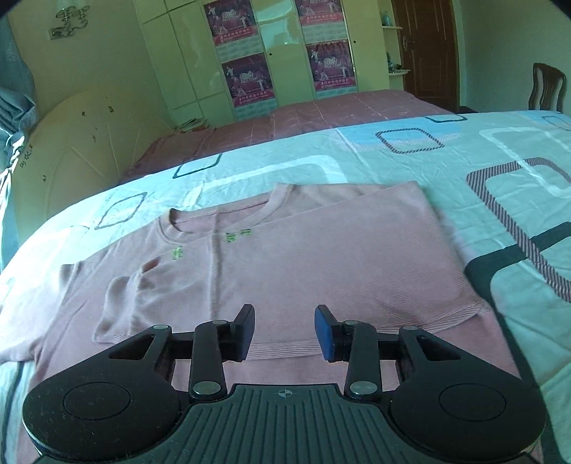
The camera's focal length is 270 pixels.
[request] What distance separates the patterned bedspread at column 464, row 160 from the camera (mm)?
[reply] That's 336 mm.
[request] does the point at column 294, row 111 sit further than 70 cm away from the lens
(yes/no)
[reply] Yes
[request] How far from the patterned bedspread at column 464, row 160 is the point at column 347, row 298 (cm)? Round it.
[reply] Around 31 cm, point to point.
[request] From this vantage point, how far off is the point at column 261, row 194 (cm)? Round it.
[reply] About 37 cm from the camera.
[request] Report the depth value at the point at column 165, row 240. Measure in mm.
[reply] Around 338 mm.
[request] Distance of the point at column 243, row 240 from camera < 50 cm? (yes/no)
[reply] Yes
